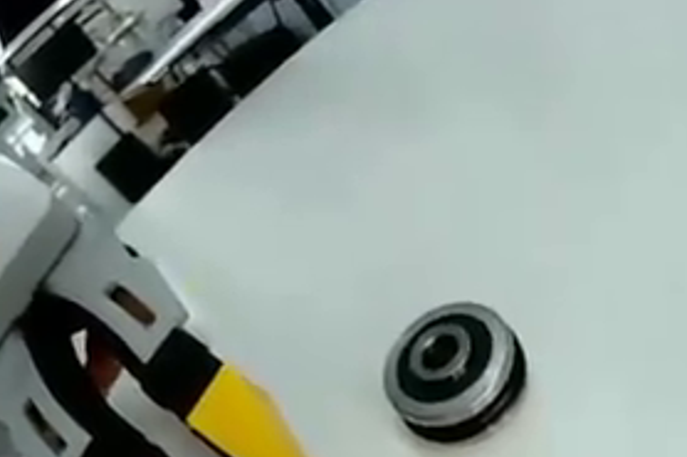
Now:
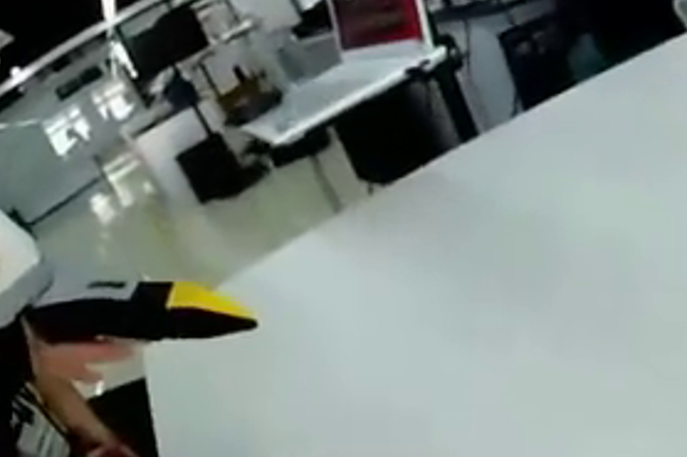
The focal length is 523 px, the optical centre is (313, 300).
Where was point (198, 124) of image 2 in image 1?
[108, 128]
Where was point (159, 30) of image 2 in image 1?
[47, 51]
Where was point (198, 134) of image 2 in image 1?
[111, 138]
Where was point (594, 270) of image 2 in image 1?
[433, 67]
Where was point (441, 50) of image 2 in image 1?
out of view
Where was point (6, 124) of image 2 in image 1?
out of view
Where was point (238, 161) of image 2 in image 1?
[156, 153]
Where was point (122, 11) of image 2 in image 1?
[9, 45]
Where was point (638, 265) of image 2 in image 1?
[473, 48]
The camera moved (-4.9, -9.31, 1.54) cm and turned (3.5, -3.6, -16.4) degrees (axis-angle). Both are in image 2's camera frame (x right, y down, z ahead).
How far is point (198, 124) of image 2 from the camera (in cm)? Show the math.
Match in image 1: (108, 128)
Lens distortion: too large to triangulate
Estimated depth ≈ 375.2 cm
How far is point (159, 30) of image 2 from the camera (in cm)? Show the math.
Match in image 1: (47, 51)
Lens distortion: too large to triangulate
Estimated depth ≈ 328.9 cm
